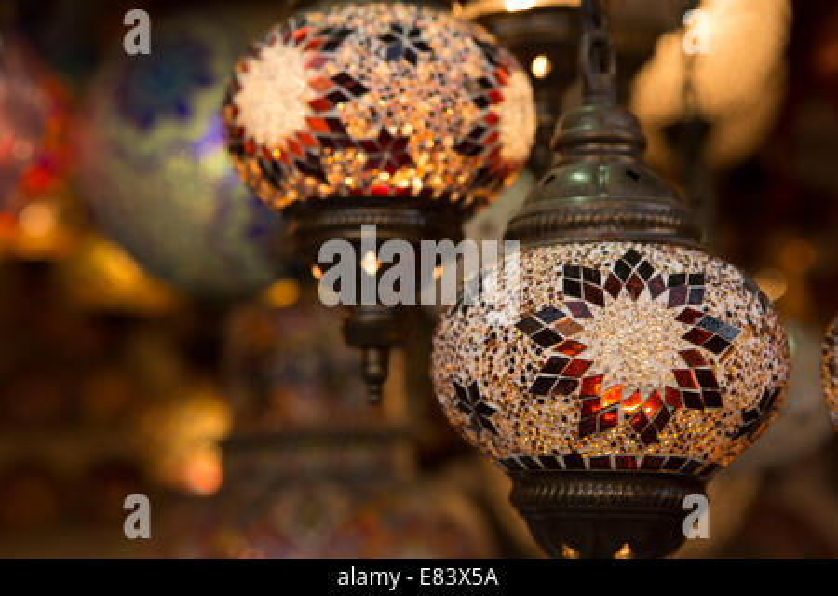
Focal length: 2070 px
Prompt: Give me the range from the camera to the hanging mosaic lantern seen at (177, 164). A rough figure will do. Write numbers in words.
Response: One hundred fifty-eight centimetres.

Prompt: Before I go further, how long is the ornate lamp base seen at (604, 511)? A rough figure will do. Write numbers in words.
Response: Eight centimetres.

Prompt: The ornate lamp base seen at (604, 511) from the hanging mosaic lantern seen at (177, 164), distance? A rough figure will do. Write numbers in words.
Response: Seventy centimetres.

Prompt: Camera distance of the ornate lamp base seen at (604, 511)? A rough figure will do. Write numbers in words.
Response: Ninety-six centimetres.

